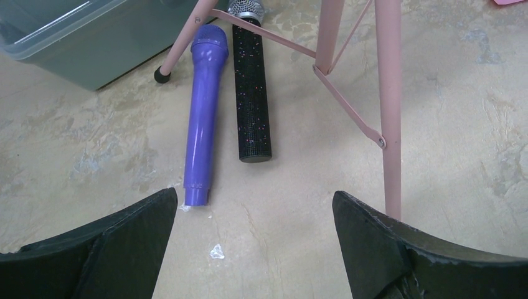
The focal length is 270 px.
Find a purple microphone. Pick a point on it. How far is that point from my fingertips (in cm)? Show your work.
Where the fingertips would meet: pixel (254, 195), depth ≈ 14.8 cm
Purple microphone: pixel (202, 118), depth ≈ 32.6 cm
Forward = object depth - fingertip depth = 32.6 - 14.8 = 17.8 cm
Right of the fingertips ≈ -7.1 cm
Down from the fingertips ≈ -6.3 cm
Total distance = √(forward² + right² + down²) = √(17.8² + (-7.1)² + (-6.3)²) = 20.2 cm
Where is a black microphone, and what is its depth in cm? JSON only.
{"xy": [251, 93], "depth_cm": 32.4}
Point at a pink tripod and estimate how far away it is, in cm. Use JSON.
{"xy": [389, 93], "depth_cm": 17.9}
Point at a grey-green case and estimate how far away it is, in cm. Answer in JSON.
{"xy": [75, 43], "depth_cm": 30.0}
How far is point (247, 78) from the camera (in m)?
0.330
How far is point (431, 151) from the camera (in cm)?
31.9
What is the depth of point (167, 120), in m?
0.366
